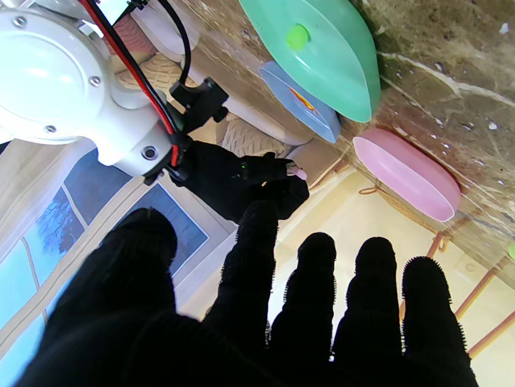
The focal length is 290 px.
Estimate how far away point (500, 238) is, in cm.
31.7
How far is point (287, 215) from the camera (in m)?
0.337
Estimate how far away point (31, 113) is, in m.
0.191
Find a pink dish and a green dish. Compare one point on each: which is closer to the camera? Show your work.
Pink dish: at (411, 165), depth ≈ 26.5 cm
Green dish: at (315, 35), depth ≈ 23.8 cm
Comparison: 23.8 < 26.5
Answer: green dish
